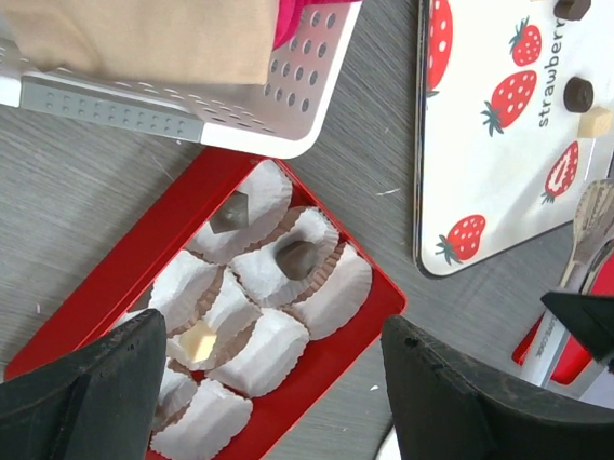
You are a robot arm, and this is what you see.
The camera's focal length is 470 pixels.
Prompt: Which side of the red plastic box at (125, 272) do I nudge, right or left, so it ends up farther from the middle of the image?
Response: right

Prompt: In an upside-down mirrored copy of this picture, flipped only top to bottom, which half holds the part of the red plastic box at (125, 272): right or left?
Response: left

